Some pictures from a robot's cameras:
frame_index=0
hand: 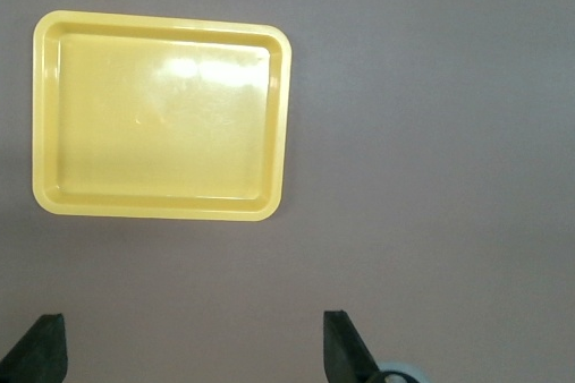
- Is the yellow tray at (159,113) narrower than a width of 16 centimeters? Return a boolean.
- False
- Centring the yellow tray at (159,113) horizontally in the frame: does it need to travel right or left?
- Right
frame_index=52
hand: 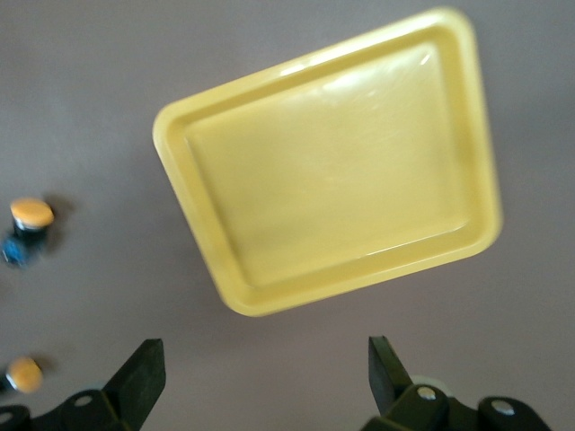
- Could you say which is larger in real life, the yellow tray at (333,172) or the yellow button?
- The yellow tray
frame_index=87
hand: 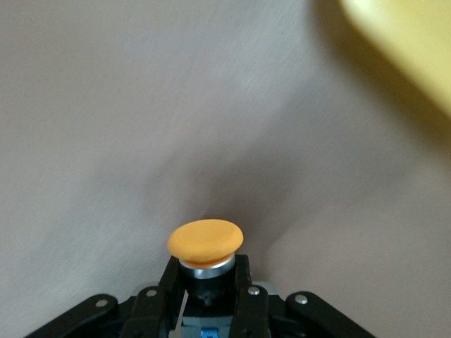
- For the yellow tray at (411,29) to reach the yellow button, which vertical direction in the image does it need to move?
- Down
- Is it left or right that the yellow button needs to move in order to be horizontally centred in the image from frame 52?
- Right
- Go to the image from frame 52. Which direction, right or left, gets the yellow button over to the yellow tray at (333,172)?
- Right
